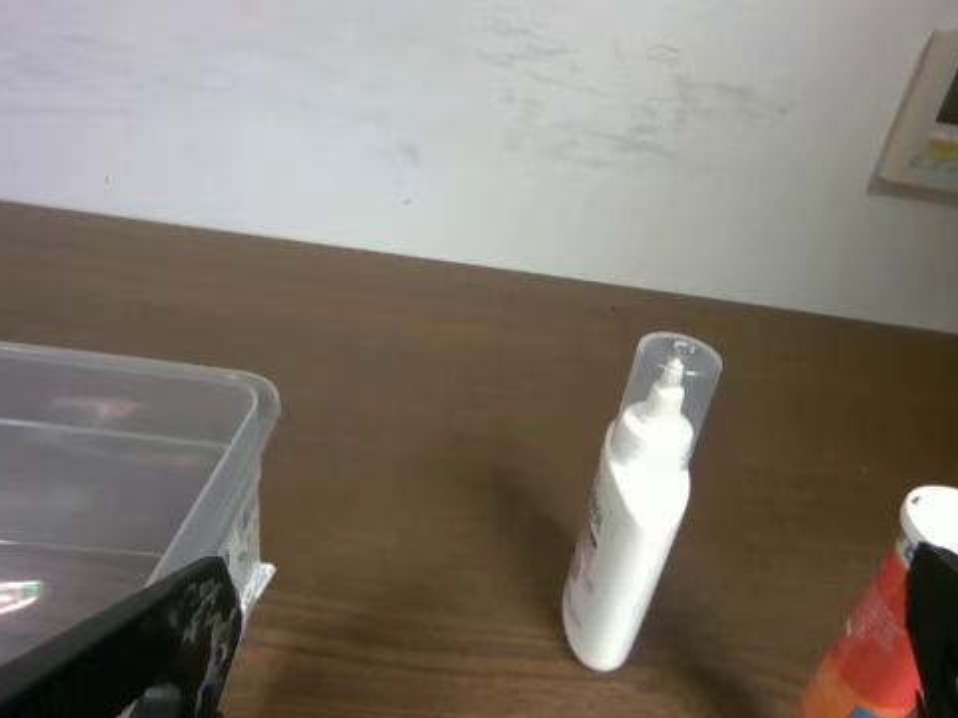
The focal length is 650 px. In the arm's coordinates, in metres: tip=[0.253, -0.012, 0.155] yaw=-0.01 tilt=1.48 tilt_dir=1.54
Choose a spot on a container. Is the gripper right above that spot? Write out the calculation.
Container: pixel (86, 451)
Going straight down, the gripper lands: below the image
Error right in the image ~ -0.172 m
Error up in the image ~ 0.143 m
Image right, in the arm's axes = (cos(yaw), sin(yaw)) = (cos(-0.01), sin(-0.01)) = (1.000, -0.010)
Image up, in the arm's axes = (-sin(yaw), cos(yaw)) = (0.010, 1.000)
Move = error right * image right + error up * image up = -0.172 * (1.000, -0.010) + 0.143 * (0.010, 1.000) = (-0.171, 0.145) m
New position = tip + move = (0.253, -0.012) + (-0.171, 0.145) = (0.082, 0.133) m
Length of the move = sqrt((-0.171)**2 + 0.145**2) = 0.224 m
Lined up (within 0.02 m)? 0.224 >= 0.02, so no
